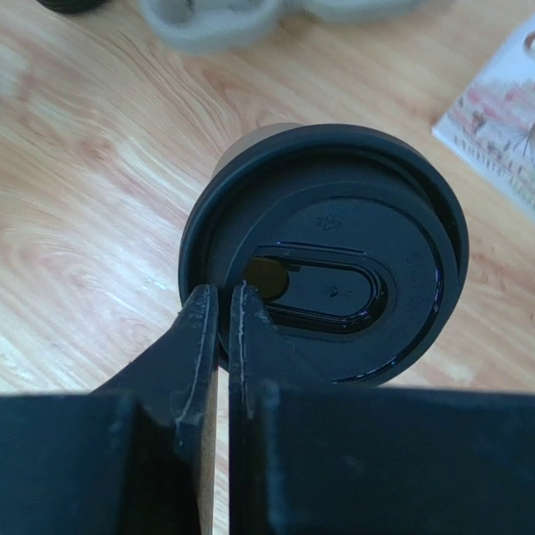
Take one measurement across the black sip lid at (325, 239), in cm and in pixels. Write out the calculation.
Physical span ≈ 7.8 cm
Endpoints: (213, 178), (453, 309)
Apparent span = √((453 - 213)² + (309 - 178)²) = 273 px
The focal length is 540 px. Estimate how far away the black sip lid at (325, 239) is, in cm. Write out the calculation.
Depth = focal length · physical span / apparent span = 540 · 7.8 / 273 = 15.4 cm
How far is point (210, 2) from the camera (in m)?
0.419
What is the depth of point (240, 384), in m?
0.081
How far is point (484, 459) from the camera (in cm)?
3.1
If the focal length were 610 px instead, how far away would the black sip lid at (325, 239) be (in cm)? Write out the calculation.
Depth = focal length · physical span / apparent span = 610 · 7.8 / 273 = 17.4 cm
